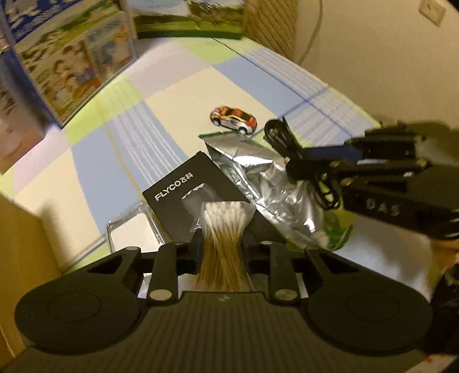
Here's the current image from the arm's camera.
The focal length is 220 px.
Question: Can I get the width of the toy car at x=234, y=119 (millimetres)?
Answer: 31 mm

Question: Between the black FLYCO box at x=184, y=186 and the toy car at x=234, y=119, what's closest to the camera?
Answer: the black FLYCO box

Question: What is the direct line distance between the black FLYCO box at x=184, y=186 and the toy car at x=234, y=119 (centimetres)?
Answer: 12 cm

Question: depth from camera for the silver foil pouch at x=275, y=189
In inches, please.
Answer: 8 in

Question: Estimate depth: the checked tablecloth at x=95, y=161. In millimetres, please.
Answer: 266 mm

